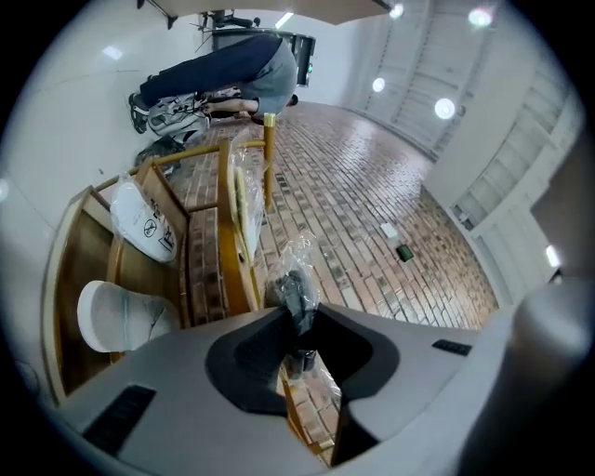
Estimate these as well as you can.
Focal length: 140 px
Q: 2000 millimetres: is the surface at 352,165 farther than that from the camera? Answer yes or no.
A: No.
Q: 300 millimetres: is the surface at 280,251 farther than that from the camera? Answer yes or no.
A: Yes.
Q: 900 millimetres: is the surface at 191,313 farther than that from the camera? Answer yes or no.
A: No.
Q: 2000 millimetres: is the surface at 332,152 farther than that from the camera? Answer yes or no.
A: No.
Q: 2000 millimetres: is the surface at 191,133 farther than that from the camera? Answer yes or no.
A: No.
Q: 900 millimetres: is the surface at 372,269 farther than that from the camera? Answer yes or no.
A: No.
